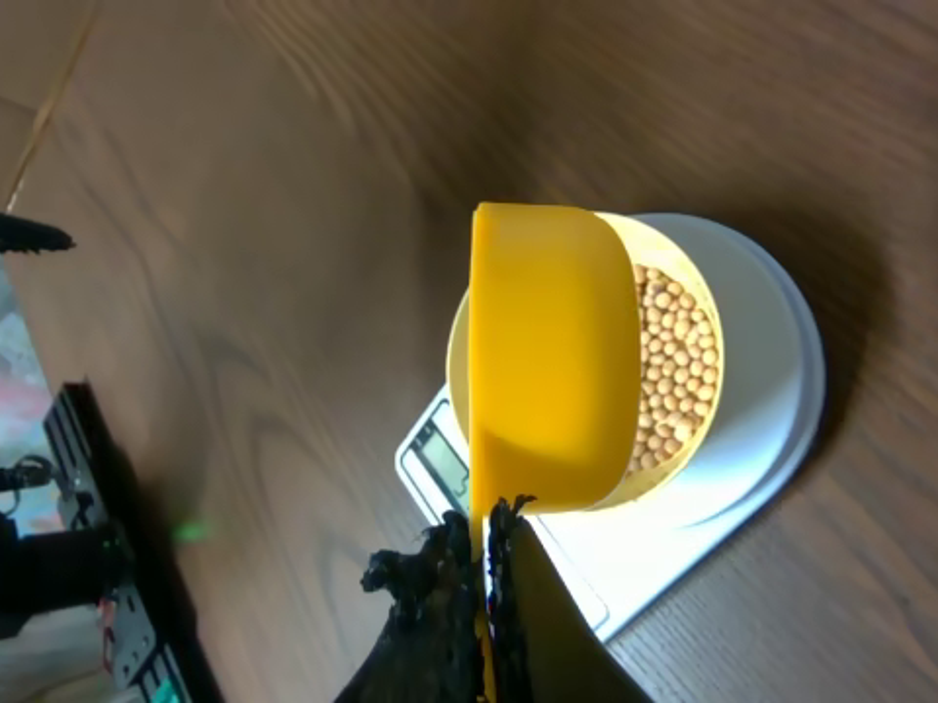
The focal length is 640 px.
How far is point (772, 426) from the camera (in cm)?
24.5
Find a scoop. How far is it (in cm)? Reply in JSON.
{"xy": [554, 305], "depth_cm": 11.6}
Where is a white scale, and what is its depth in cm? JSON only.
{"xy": [622, 549], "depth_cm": 28.8}
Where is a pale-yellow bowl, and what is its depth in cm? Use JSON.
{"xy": [653, 250], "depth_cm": 24.9}
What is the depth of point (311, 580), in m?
0.430
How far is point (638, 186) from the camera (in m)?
0.330
